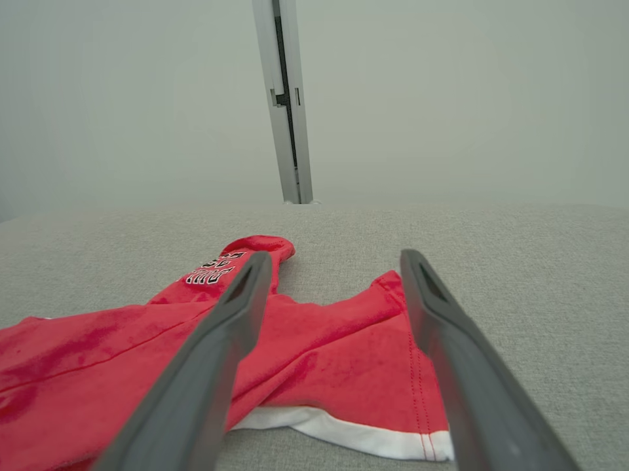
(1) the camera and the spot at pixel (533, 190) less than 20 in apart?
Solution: No.
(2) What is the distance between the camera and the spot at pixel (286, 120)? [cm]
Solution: 72.2 cm.
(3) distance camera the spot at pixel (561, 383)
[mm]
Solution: 201 mm.
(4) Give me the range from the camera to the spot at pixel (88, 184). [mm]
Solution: 886 mm.
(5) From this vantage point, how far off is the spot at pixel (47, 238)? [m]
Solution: 0.451 m.
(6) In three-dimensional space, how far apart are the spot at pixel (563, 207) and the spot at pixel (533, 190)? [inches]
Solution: 13.0 in.
